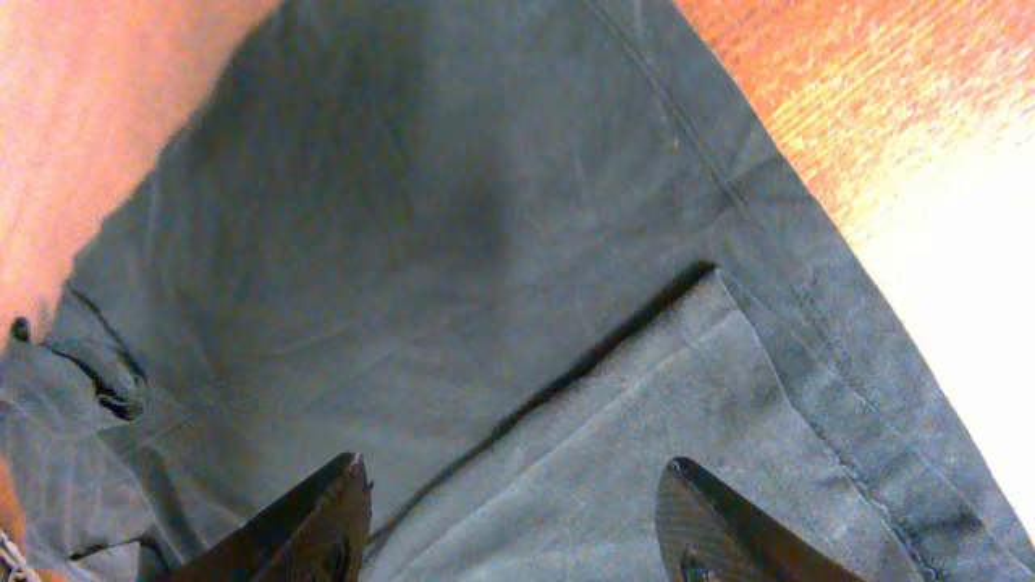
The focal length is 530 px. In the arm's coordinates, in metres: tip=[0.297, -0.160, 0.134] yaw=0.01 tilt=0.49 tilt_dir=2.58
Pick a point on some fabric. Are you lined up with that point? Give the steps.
Fabric: at (464, 175)
Where the gripper would land: (653, 318)
Gap right in the image ~ -0.091 m
Gap up in the image ~ 0.061 m
Image right, in the arm's axes = (cos(yaw), sin(yaw)) = (cos(0.01), sin(0.01)) = (1.000, 0.010)
Image up, in the arm's axes = (-sin(yaw), cos(yaw)) = (-0.010, 1.000)
Move = gap right * image right + gap up * image up = -0.091 * (1.000, 0.010) + 0.061 * (-0.010, 1.000) = (-0.092, 0.060) m
Target = tip + move = (0.297, -0.160) + (-0.092, 0.060) = (0.205, -0.100) m
Length of the move = sqrt((-0.092)**2 + 0.060**2) = 0.110 m
Lined up (within 0.02 m)? 0.110 >= 0.02, so no
